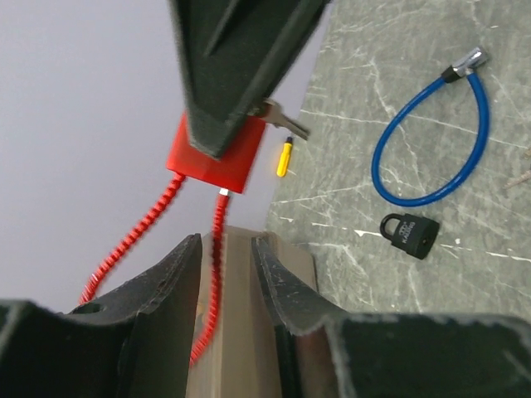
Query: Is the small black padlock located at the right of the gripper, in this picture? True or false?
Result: True.
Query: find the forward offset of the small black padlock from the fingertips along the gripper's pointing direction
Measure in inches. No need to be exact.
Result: Approximately 8 in.
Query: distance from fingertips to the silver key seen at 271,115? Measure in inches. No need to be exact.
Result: Approximately 2 in.
